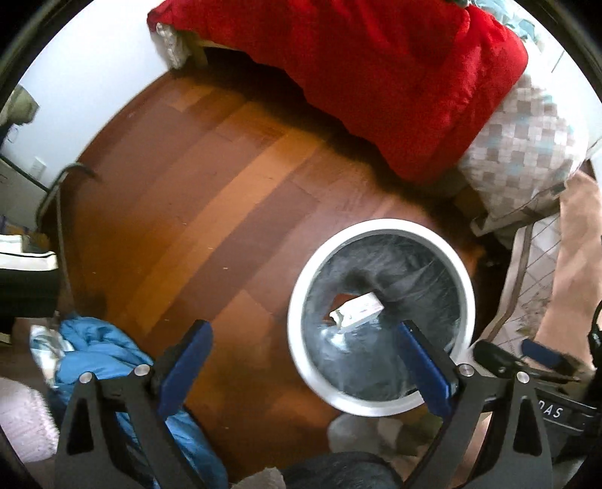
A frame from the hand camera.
(1) Is the glossy wooden floor seen at (211, 210) less than 100 cm away from where the picture was taken?
Solution: Yes
(2) What's the depth of the surface at (242, 448) in this frame? Give it in centimeters. Round it.
Solution: 43 cm
(3) Which of these two is further from the camera: the surface at (267, 132), the surface at (300, 236)?
Solution: The surface at (267, 132)
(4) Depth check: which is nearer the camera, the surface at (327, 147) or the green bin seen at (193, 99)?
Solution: Not in frame
(5) Can you see a black liner?
Solution: Yes
(6) Compare the red blanket seen at (376, 75) with the surface at (362, 232): which one is closer to the camera?
Solution: The surface at (362, 232)
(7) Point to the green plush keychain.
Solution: Not found
